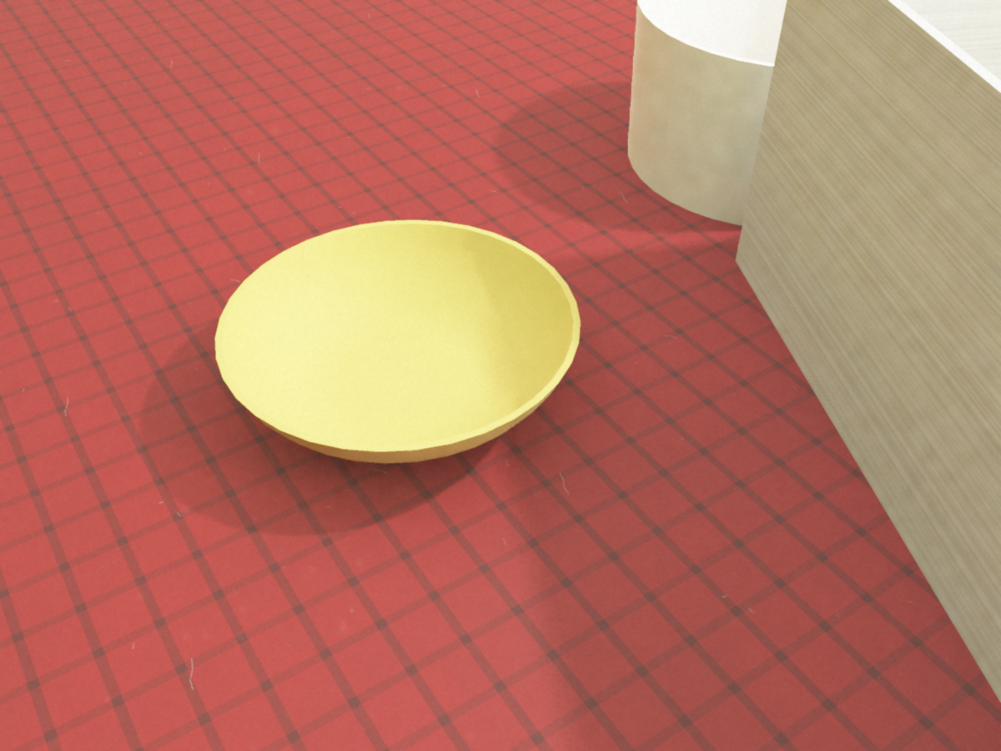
Q: the depth at the surface at x=821, y=27?
A: About 0.399 metres.
Q: Compared with the surface at x=439, y=272, is the surface at x=792, y=471 farther from the camera?
A: Nope.
Q: Range to the bowl at x=398, y=340?
A: Depth: 0.466 metres.
